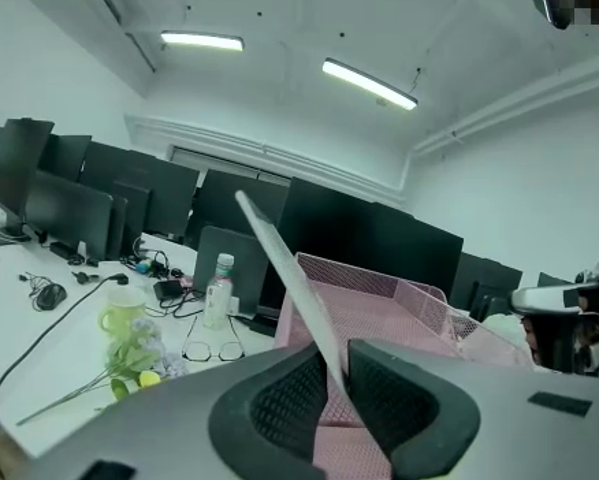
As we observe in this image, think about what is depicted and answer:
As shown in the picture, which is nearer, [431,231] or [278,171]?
[431,231]

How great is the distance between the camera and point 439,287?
1.624 ft

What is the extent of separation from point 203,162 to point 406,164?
11.100 feet

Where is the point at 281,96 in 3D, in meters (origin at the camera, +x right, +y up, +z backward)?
(-0.347, 2.220, -2.859)

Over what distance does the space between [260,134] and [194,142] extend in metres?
1.032

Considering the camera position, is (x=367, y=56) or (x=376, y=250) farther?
(x=367, y=56)

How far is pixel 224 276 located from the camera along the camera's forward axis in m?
0.536

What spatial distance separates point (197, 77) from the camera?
2.687 metres

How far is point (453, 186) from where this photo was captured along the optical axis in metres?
2.307

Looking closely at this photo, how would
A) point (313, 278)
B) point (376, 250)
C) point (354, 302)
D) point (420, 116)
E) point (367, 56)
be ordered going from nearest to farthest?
1. point (354, 302)
2. point (313, 278)
3. point (376, 250)
4. point (367, 56)
5. point (420, 116)

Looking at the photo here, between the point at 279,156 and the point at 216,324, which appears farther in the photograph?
the point at 279,156

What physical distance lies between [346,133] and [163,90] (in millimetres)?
3071

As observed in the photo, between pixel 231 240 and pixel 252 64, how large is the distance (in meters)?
3.241

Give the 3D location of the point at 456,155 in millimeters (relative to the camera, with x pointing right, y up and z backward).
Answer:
(2218, 1258, -2334)

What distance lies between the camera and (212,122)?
9.395 ft

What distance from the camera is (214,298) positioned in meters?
0.517

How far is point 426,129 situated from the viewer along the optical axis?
268.8 centimetres

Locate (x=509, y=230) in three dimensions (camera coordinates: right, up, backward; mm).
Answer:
(2067, 102, -1426)

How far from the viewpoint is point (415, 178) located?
10.366ft

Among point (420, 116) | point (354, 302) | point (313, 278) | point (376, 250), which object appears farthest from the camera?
point (420, 116)

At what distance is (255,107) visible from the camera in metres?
2.871

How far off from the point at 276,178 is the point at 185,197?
267.1 cm

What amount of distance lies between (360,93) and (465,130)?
155.4cm
